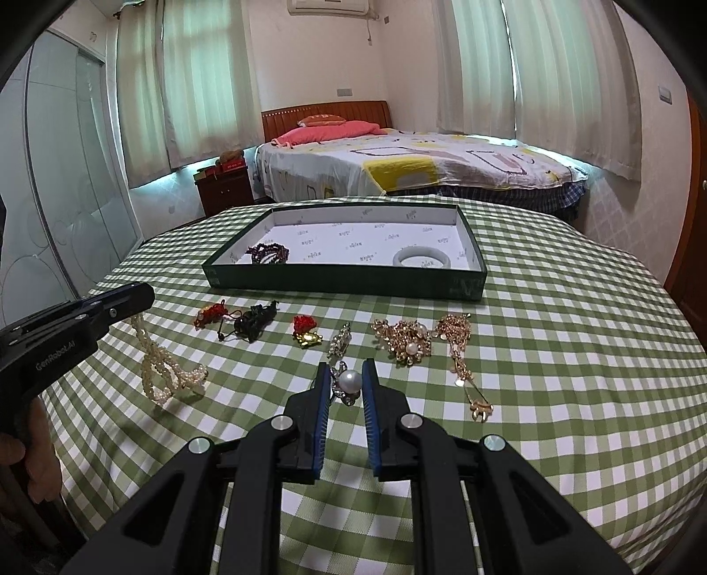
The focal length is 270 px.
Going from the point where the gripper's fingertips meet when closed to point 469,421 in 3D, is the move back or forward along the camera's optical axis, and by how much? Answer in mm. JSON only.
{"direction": "forward", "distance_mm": 24}

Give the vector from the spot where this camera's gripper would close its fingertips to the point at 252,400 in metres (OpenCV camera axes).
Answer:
(-0.069, 0.035, 0.056)

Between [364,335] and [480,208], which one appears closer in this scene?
[364,335]

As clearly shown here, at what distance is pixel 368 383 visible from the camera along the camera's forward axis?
0.336 ft

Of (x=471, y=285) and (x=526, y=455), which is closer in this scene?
(x=526, y=455)

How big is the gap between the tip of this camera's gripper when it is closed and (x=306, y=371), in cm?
8.5

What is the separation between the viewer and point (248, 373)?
8.21 inches

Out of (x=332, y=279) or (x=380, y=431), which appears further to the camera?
(x=332, y=279)

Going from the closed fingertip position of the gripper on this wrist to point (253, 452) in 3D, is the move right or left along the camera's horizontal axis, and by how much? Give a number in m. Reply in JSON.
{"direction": "left", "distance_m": 0.025}

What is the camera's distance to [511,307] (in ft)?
0.772

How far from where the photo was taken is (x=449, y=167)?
0.663m

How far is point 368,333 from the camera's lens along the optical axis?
233 mm

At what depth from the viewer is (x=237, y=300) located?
0.295 meters

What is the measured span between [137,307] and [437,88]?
8.528 ft

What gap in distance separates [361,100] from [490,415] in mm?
3077

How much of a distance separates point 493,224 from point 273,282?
35.6 cm

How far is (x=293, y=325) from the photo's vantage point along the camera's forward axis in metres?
0.251

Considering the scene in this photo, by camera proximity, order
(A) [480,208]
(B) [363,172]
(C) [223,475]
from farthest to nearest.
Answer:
(B) [363,172]
(A) [480,208]
(C) [223,475]

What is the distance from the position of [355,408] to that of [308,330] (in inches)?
3.57

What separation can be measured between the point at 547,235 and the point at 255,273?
463mm

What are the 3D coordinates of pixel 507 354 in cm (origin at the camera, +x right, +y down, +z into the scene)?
(13.4, 4.1, 19.2)

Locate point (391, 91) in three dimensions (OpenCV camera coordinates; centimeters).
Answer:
(50.2, -226.0, 219.6)

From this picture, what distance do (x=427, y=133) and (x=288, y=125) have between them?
127.1cm

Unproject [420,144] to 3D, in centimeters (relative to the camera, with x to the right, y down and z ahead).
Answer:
(34.1, -71.1, 102.5)

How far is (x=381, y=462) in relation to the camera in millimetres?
61

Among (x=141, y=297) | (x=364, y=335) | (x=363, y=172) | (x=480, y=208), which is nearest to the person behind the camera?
(x=141, y=297)

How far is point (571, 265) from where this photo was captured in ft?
0.941
